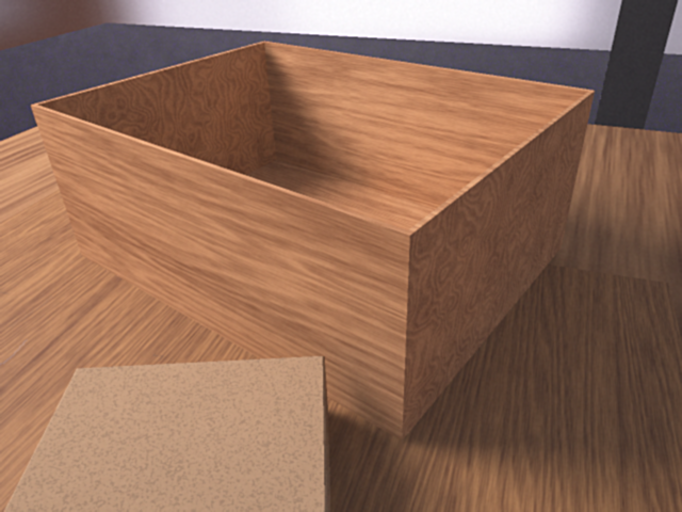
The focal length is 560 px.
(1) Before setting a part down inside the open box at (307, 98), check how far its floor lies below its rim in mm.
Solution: 88 mm
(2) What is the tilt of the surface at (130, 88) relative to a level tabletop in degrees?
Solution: 90°
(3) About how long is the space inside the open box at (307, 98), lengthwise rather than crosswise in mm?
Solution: 220 mm
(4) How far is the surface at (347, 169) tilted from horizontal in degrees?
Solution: 90°
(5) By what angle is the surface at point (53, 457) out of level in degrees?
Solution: 0°
